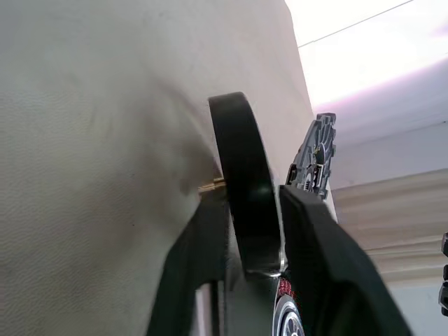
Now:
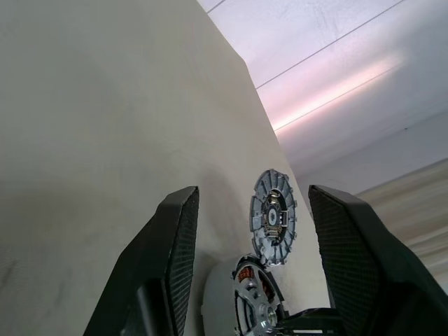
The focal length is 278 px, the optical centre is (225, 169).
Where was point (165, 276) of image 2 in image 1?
on the gripper
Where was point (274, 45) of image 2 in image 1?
out of view
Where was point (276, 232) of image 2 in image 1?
moved
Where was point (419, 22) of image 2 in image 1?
out of view
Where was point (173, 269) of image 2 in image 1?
on the gripper
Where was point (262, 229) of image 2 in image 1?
moved
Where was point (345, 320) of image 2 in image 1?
on the gripper
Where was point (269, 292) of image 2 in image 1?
moved
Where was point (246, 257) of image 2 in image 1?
moved
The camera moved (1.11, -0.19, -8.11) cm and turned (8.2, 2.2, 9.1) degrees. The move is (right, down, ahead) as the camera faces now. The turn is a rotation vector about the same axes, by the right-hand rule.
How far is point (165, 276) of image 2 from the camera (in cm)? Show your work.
Match in image 1: it moves with the camera, so can't triangulate
Estimated depth ≈ 6.2 cm
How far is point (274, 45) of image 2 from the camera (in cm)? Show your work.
Match in image 1: out of view, so can't triangulate
Estimated depth ≈ 87.2 cm
